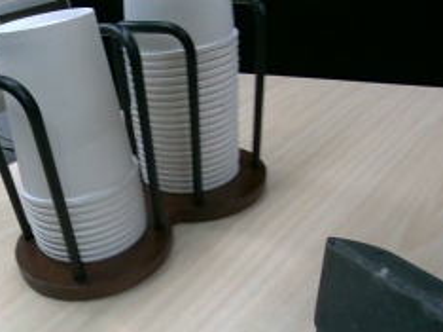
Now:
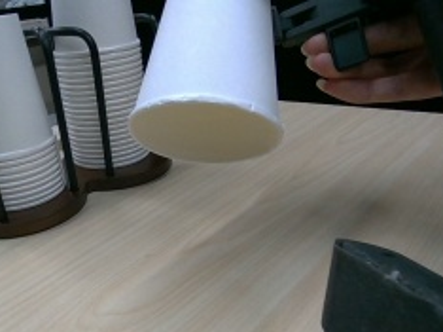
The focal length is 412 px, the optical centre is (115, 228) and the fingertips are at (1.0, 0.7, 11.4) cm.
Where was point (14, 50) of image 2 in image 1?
[93, 62]
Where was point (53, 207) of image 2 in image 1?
[139, 258]
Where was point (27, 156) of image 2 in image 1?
[107, 198]
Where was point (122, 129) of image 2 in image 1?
[216, 146]
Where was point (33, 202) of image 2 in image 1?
[113, 250]
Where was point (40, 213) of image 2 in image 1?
[125, 267]
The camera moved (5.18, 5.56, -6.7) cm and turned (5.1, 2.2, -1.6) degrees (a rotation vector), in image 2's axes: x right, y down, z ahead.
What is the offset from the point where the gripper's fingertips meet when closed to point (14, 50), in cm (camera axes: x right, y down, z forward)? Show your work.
Match in image 1: (93, 62)
Lens distortion: small
Corrected for the turn = (93, 62) rotated by (-5.1, -2.2, 1.6) degrees = (82, 102)
Disparity in x = 82 - 14 = 68 px
Pixels from centre = 82 - 115 = -33 px
Depth = (focal length × move right - pixels from centre × move ahead) / disparity = (412 × 5.18 - (-33) × (-6.7)) / 68 = (2134.16 - 221.1) / 68 = 1913.06 / 68 = 28.1 cm
Right of the camera = (x - centre x) × depth / focal length = (14 - 115) × 28.1 / 412 = -6.9 cm
Down from the camera = (y - centre y) × depth / focal length = (50 - 228) × 28.1 / 412 = -12.1 cm
From the fingertips = (right, down, depth) - fingertips = (-6.9, -12.1, 28.1) - (1.0, 0.7, 11.4) = (-7.9, -12.8, 16.7) cm
If I closed now, would that point be between the fingertips? no
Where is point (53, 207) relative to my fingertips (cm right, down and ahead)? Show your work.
Match in image 1: (139, 258)
Lens distortion: small
Corrected for the turn = (139, 258) rotated by (-5.1, -2.2, 1.6) degrees = (122, 296)
Disparity in y = 296 - 207 = 89 px
Pixels from centre = 296 - 228 = 68 px
Depth = (focal length × move down - pixels from centre × move ahead) / disparity = (412 × 5.56 - 68 × (-6.7)) / 89 = (2290.72 - (-455.6)) / 89 = 2746.32 / 89 = 30.9 cm
Right of the camera = (x - centre x) × depth / focal length = (53 - 115) × 30.9 / 412 = -4.6 cm
Down from the camera = (y - centre y) × depth / focal length = (207 - 228) × 30.9 / 412 = -1.6 cm
From the fingertips = (right, down, depth) - fingertips = (-4.6, -1.6, 30.9) - (1.0, 0.7, 11.4) = (-5.6, -2.3, 19.5) cm
If I closed now, would that point be between the fingertips? no
